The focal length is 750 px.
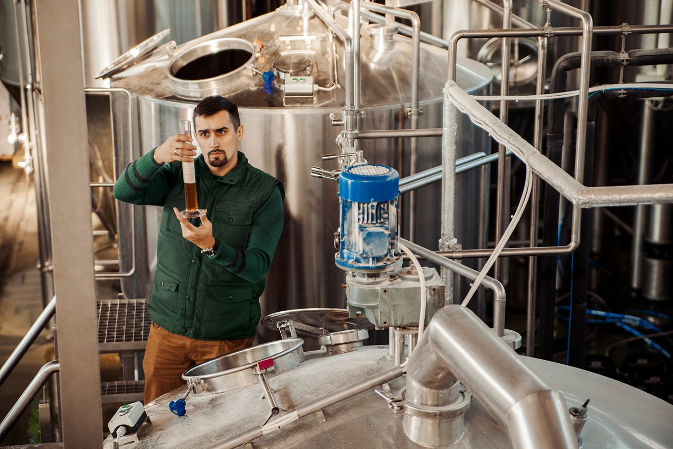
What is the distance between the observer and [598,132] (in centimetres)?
582

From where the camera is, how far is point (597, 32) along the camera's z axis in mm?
3094

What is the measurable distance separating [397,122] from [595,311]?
2573mm

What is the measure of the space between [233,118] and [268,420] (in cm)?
131

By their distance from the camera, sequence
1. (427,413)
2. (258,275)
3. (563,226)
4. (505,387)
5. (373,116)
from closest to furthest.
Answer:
(505,387)
(427,413)
(258,275)
(373,116)
(563,226)

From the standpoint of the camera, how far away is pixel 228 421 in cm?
203

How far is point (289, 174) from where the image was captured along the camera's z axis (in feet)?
11.4

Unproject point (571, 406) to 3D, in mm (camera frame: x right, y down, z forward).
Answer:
(592, 459, 1897)

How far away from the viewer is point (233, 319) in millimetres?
2838

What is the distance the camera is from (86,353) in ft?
3.80

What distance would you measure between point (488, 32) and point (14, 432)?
11.0 ft

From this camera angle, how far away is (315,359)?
7.87ft

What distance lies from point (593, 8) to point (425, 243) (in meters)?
2.67

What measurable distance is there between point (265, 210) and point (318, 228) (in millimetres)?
732

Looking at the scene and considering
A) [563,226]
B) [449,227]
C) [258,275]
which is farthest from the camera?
[563,226]

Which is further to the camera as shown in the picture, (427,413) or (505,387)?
(427,413)

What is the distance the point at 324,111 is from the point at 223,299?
1056mm

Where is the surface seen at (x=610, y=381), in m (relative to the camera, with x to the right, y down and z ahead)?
(0.83, 0.47, 2.27)

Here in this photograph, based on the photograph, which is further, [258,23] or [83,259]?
[258,23]

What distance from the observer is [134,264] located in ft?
13.0

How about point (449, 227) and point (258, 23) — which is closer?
point (449, 227)

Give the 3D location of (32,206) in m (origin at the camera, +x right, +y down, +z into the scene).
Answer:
(-3.42, -0.20, 8.46)

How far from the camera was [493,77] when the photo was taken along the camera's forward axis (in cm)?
436
